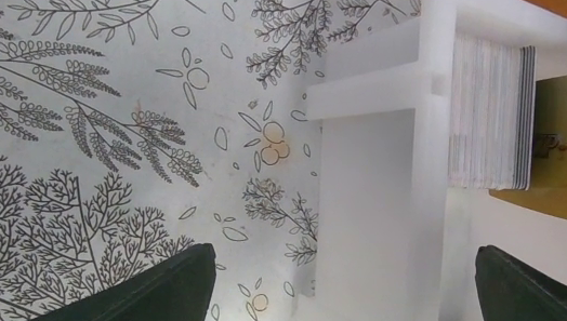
the depth at the point at x=495, y=93?
A. 439 millimeters
B. 265 millimeters
C. 160 millimeters

C

The point at x=450, y=126 vs the point at x=154, y=45: is the first one nearer the camera?
A. No
B. Yes

B

How far is the point at x=268, y=63 away from the point at x=530, y=112?
A. 165 millimeters
B. 68 millimeters
C. 106 millimeters

C

